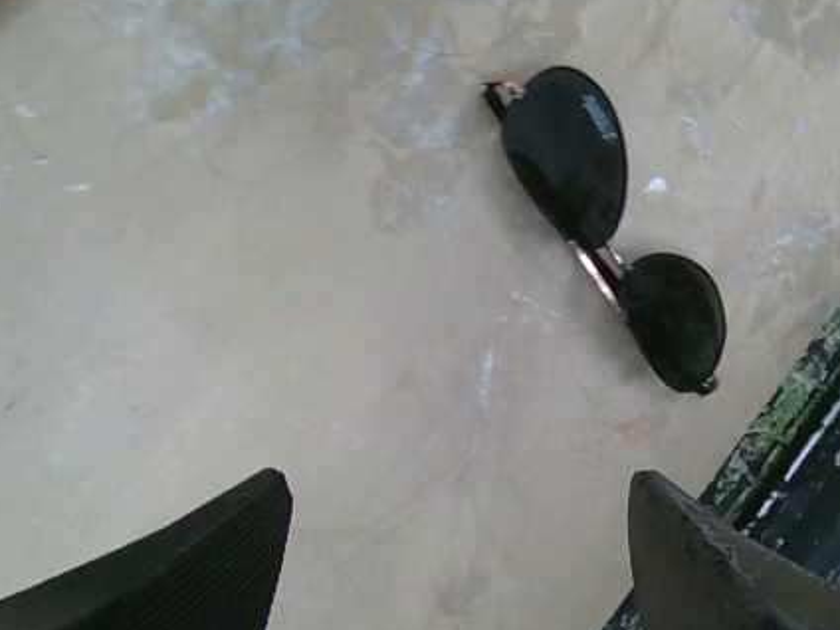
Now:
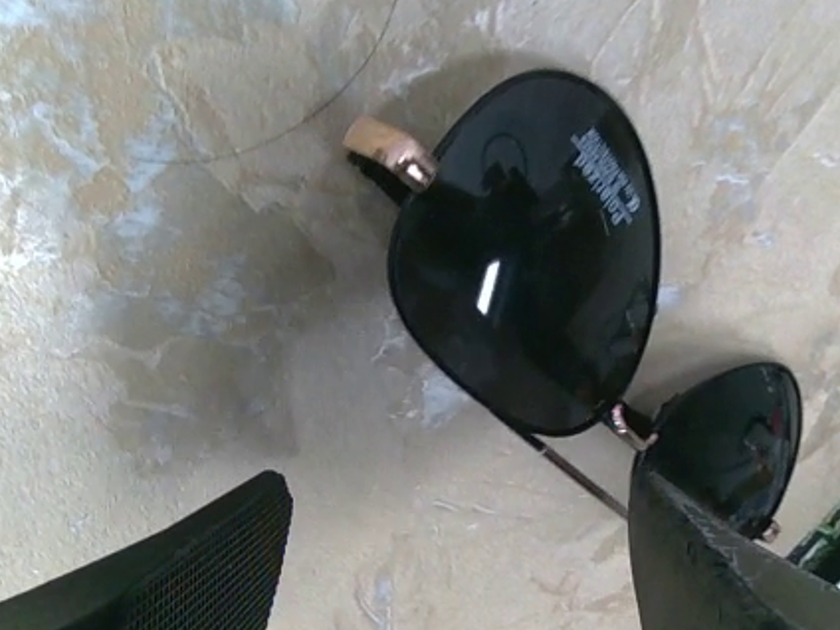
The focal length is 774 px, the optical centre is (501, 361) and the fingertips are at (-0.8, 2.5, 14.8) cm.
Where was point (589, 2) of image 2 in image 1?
[619, 17]
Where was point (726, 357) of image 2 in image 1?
[693, 234]
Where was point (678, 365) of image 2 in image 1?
[663, 232]
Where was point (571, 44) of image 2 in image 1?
[612, 35]
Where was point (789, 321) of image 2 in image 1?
[730, 220]
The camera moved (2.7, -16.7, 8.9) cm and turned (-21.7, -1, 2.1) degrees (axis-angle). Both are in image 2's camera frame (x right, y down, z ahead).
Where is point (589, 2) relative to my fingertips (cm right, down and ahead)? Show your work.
Same point in image 1: (619, 17)
Lens distortion: small
With the camera's turn undone = (619, 17) rotated by (21.7, 1, -2.1) degrees = (649, -440)
Disparity in y = -440 - 2 = -442 px
Pixels from centre = -440 - 361 = -801 px
Depth = (focal length * move down - pixels from centre * move ahead) / disparity = (774 * (-16.7) - (-801) * 8.9) / (-442) = (-12925.8 - (-7128.9)) / (-442) = -5796.9 / (-442) = 13.1 cm
Right of the camera = (x - centre x) * depth / focal length = (589 - 501) * 13.1 / 774 = 1.5 cm
Down from the camera = (y - centre y) * depth / focal length = (2 - 361) * 13.1 / 774 = -6.1 cm
From the fingertips = (right, down, depth) - fingertips = (1.5, -6.1, 13.1) - (-0.8, 2.5, 14.8) = (2.3, -8.6, -1.7) cm
Between the fingers? no
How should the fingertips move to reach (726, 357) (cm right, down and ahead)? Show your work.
Same point in image 1: (693, 234)
Lens distortion: small
With the camera's turn undone = (693, 234) rotated by (21.7, 1, -2.1) degrees = (727, -115)
Disparity in y = -115 - 357 = -472 px
Pixels from centre = -115 - 361 = -476 px
Depth = (focal length * move down - pixels from centre * move ahead) / disparity = (774 * (-16.7) - (-476) * 8.9) / (-472) = (-12925.8 - (-4236.4)) / (-472) = -8689.4 / (-472) = 18.4 cm
Right of the camera = (x - centre x) * depth / focal length = (726 - 501) * 18.4 / 774 = 5.3 cm
Down from the camera = (y - centre y) * depth / focal length = (357 - 361) * 18.4 / 774 = -0.1 cm
From the fingertips = (right, down, depth) - fingertips = (5.3, -0.1, 18.4) - (-0.8, 2.5, 14.8) = (6.1, -2.6, 3.6) cm
Between the fingers? no
